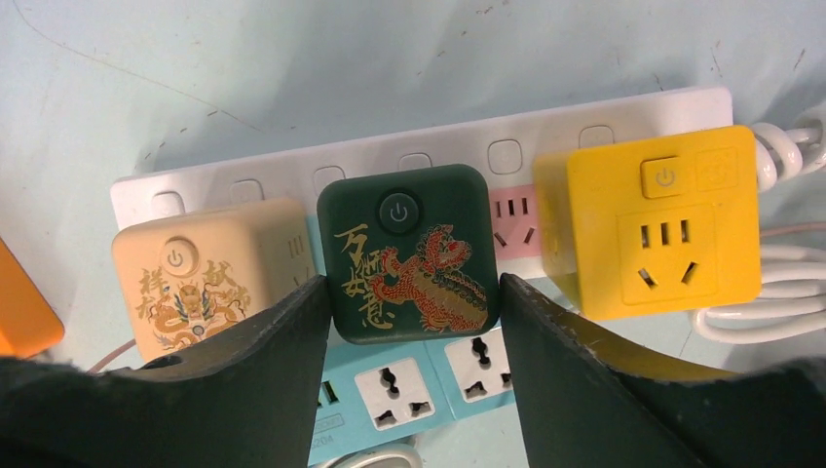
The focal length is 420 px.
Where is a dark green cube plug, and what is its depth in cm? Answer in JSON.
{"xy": [402, 219], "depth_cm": 13.4}
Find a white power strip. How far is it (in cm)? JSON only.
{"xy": [497, 145], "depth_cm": 19.3}
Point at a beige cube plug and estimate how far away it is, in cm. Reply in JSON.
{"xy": [210, 263], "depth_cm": 14.7}
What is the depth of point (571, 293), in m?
0.156
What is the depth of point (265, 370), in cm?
8.4
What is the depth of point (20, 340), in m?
0.232
